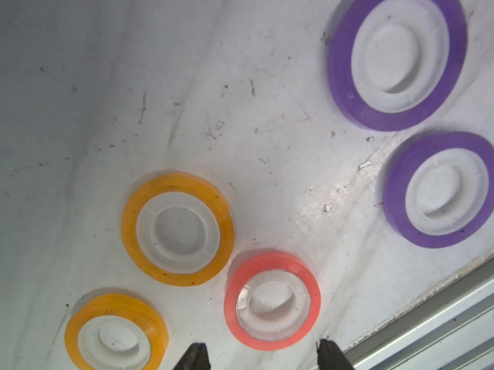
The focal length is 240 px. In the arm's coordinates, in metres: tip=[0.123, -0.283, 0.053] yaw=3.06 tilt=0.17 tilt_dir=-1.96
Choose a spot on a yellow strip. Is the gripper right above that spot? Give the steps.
Yellow strip: at (175, 182)
Where the gripper would land: (250, 289)
Offset right in the image ≈ -0.033 m
Offset up in the image ≈ 0.057 m
Image right, in the arm's axes = (cos(yaw), sin(yaw)) = (cos(3.06), sin(3.06)) = (-0.997, 0.082)
Image up, in the arm's axes = (-sin(yaw), cos(yaw)) = (-0.082, -0.997)
Move = offset right × image right + offset up × image up = -0.033 × (-0.997, 0.082) + 0.057 × (-0.082, -0.997) = (0.028, -0.060) m
New position = tip + move = (0.123, -0.283) + (0.028, -0.060) = (0.151, -0.343) m
Length of the move = √(0.028² + (-0.060)²) = 0.066 m
Lined up (within 0.02 m)? 0.066 ≥ 0.02, so no
